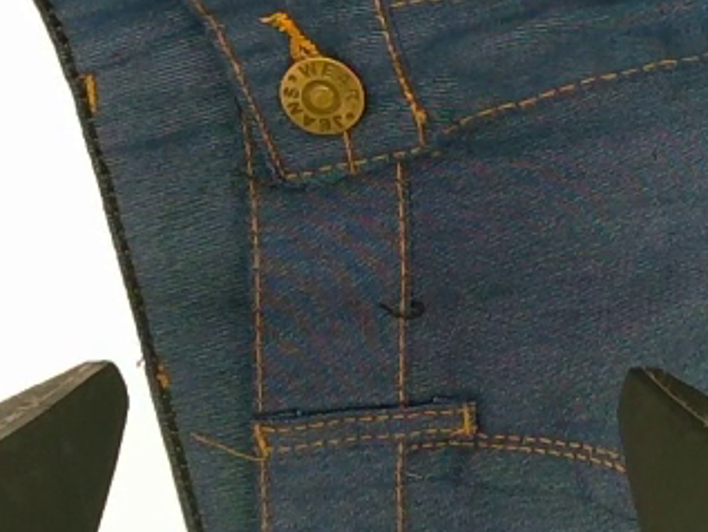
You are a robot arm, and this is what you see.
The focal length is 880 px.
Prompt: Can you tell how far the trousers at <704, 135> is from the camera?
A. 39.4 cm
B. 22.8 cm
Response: B. 22.8 cm

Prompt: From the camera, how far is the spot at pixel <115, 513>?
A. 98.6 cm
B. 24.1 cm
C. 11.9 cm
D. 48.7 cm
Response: B. 24.1 cm

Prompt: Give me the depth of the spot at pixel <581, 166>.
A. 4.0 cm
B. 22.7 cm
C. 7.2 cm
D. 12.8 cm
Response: B. 22.7 cm

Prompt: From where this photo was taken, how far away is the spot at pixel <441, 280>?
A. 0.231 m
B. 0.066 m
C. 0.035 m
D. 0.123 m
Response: A. 0.231 m

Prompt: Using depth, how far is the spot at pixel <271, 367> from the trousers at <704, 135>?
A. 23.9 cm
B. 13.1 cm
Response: B. 13.1 cm

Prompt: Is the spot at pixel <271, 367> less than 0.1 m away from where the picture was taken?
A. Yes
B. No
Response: B. No

